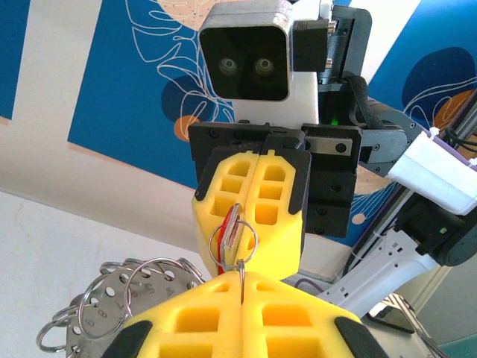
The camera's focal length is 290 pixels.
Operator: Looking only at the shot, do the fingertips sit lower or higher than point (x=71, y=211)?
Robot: In the shot, the fingertips appear lower than point (x=71, y=211).
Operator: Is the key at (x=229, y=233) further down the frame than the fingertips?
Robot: No.
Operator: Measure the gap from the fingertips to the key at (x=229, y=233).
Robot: It measures 22 millimeters.
